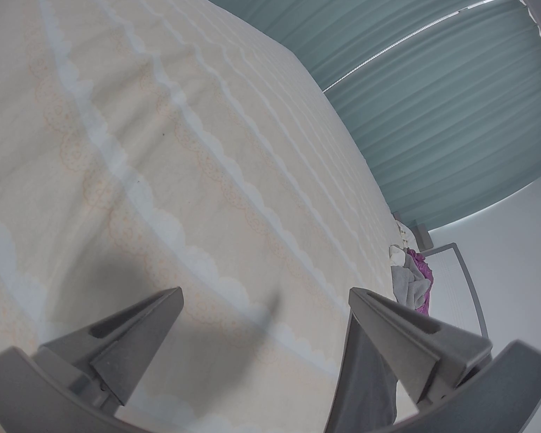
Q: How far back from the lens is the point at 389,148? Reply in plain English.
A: The camera is 130.6 cm from the point at 389,148.
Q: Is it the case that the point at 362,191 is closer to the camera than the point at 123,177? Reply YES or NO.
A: NO
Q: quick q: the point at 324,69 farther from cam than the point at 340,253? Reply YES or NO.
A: YES
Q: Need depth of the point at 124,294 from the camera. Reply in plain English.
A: Roughly 6.8 cm from the viewpoint.
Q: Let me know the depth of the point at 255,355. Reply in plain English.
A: Roughly 10.6 cm.
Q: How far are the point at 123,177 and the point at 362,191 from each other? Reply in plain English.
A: roughly 61.8 cm
